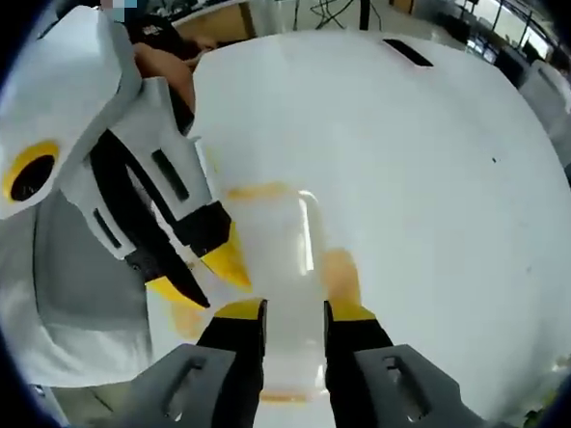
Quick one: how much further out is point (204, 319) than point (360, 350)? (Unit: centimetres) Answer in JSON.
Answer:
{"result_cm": 14.2}
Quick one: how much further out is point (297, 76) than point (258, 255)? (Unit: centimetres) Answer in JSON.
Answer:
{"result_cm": 9.8}
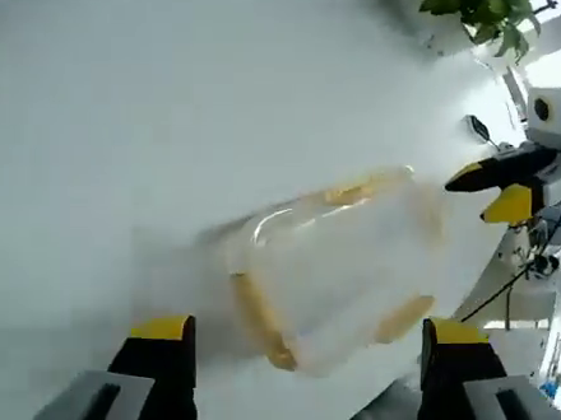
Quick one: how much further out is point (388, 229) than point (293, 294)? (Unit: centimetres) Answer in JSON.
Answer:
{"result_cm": 6.5}
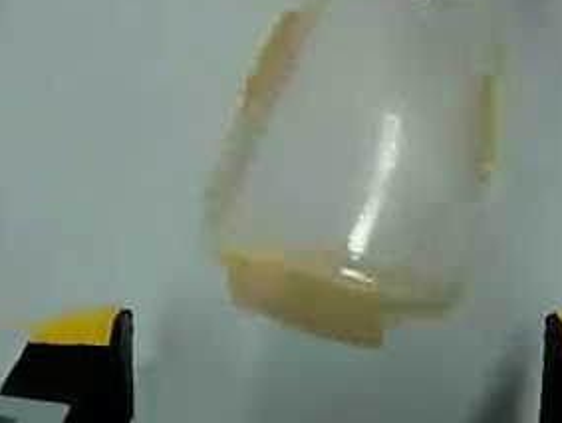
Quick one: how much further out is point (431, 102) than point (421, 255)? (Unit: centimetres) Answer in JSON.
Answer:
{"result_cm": 2.5}
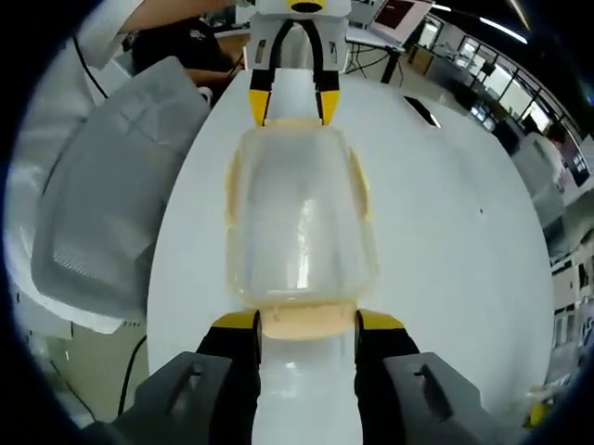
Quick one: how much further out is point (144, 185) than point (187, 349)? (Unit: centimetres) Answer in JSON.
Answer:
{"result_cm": 5.7}
